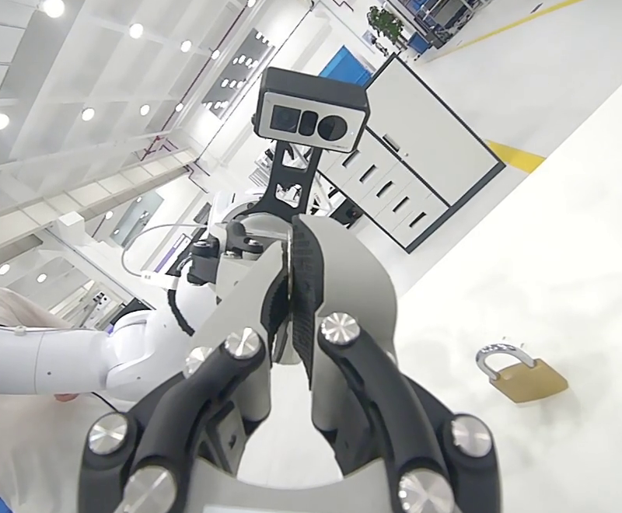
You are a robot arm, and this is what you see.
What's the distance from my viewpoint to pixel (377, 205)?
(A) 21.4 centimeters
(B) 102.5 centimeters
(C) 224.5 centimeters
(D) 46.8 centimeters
C
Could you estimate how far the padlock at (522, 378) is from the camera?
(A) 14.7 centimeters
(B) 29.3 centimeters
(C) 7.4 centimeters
B
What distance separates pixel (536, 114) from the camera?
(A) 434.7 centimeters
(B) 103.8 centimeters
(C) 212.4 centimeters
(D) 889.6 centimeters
C
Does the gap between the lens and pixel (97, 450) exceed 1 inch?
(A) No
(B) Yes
B
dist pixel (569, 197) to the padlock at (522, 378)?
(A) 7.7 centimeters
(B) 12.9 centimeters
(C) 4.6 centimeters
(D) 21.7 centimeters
D
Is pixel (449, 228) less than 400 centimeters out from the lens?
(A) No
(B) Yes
B
